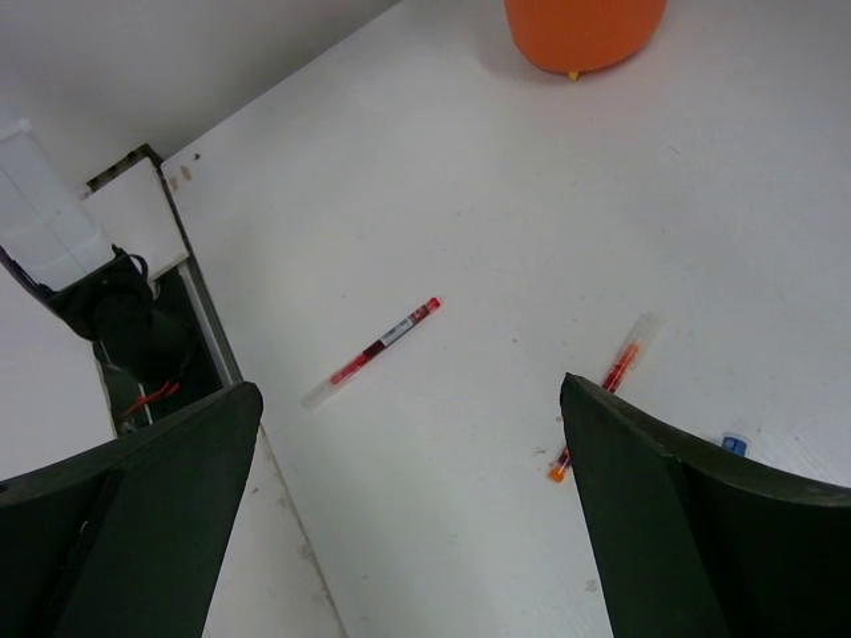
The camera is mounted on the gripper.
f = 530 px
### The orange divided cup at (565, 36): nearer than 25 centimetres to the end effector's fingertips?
no

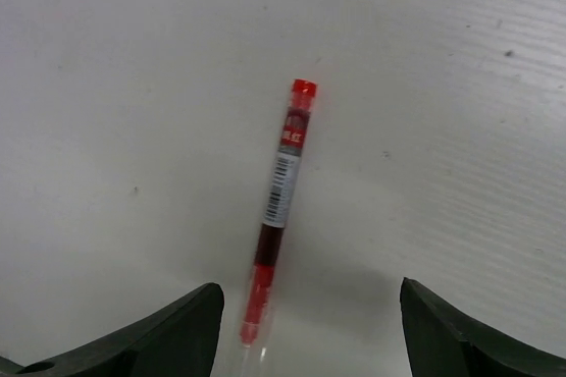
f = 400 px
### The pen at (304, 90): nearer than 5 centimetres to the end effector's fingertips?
no

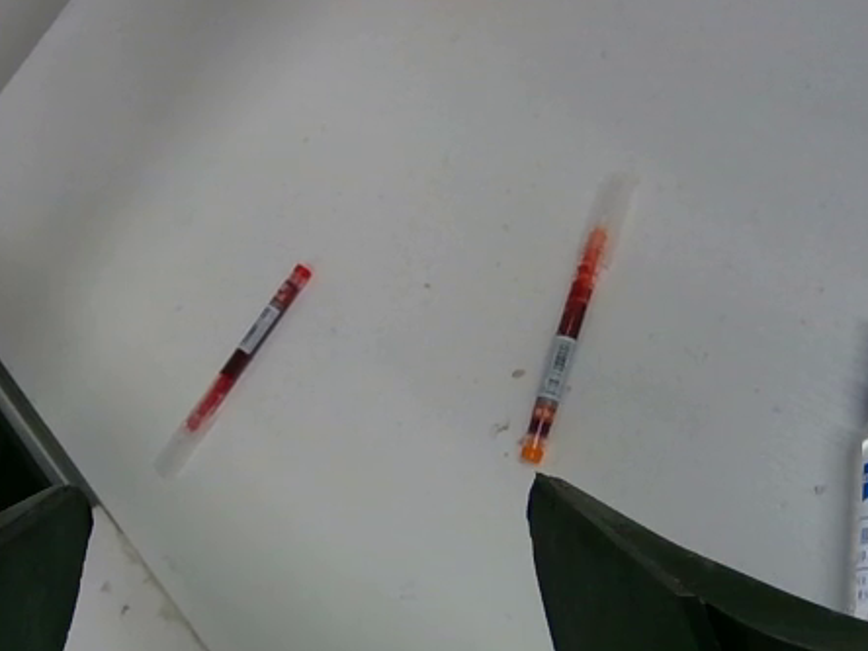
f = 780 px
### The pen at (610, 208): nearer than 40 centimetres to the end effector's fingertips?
yes

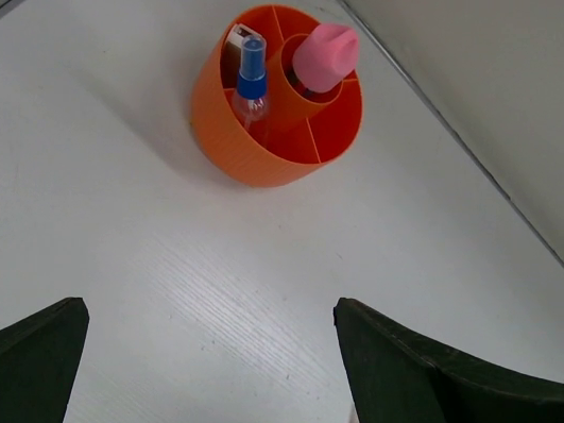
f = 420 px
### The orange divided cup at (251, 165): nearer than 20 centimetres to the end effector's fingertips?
no

